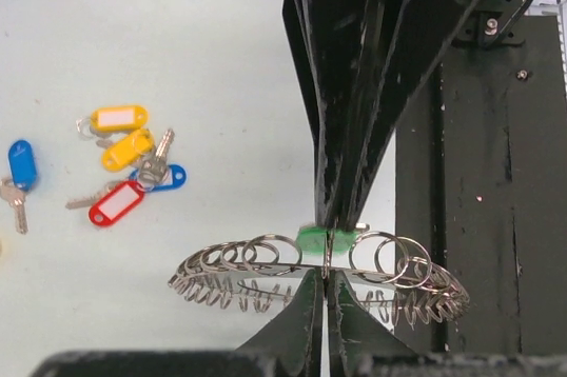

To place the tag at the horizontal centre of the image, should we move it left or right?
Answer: Right
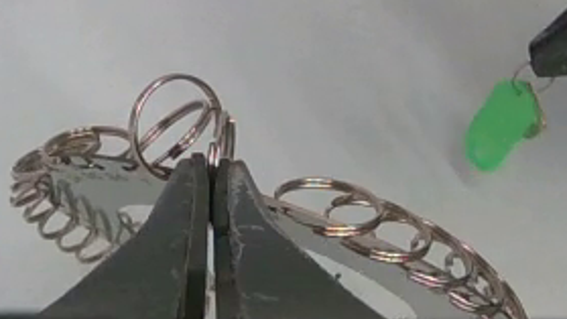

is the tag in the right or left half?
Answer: Right
